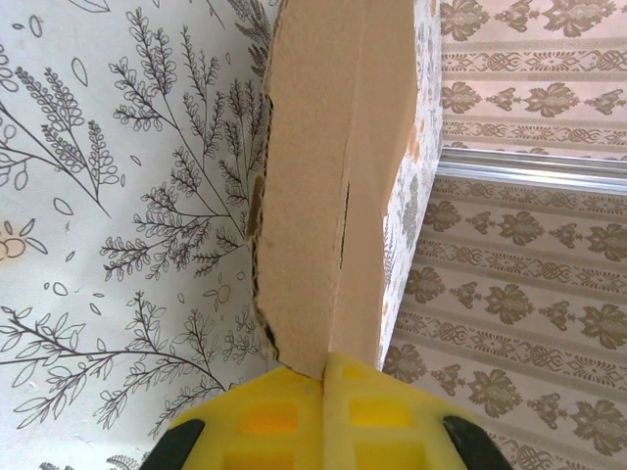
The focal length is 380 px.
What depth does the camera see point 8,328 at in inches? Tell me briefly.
The camera sees point 8,328 at a depth of 3.8 inches.
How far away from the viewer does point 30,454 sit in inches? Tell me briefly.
The distance from the camera to point 30,454 is 4.3 inches.
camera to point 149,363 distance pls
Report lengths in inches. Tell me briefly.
Point 149,363 appears at a camera distance of 5.6 inches.
